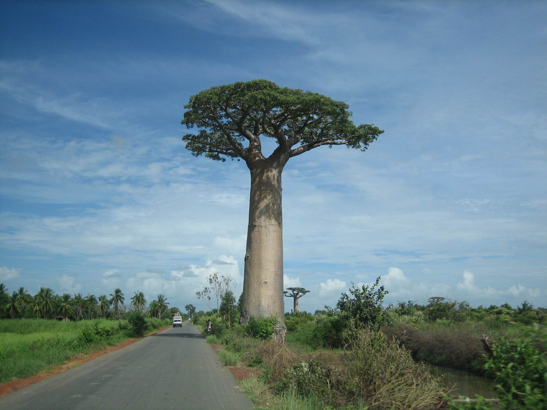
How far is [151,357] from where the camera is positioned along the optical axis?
1370 centimetres

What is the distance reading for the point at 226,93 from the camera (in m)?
16.1

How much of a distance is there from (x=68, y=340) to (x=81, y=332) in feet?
5.53

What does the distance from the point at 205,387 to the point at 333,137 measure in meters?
13.0

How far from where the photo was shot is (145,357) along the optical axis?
1368 cm

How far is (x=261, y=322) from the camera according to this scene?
14703 mm

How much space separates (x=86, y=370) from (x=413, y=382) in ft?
28.6

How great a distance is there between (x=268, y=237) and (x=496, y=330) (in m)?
8.71

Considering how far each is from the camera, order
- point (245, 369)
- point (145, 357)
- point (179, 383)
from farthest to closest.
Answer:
point (145, 357), point (245, 369), point (179, 383)

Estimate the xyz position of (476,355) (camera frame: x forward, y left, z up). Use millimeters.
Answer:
(11742, -6165, -4570)

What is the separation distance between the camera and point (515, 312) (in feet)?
59.9

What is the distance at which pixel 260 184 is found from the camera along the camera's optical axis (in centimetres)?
1698

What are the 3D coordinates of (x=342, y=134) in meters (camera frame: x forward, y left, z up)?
(17.94, -3.20, 3.28)

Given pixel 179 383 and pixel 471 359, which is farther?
pixel 471 359

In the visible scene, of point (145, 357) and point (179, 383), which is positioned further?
point (145, 357)

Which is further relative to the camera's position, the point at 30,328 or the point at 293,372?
the point at 30,328

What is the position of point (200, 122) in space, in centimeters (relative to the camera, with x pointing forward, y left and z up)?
(1789, 339, 381)

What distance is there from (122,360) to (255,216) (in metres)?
7.27

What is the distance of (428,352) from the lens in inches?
537

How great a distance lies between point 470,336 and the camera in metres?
12.4

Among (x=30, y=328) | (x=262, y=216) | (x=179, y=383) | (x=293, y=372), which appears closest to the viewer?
(x=293, y=372)

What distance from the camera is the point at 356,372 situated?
217 inches

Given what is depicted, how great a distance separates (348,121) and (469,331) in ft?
31.5
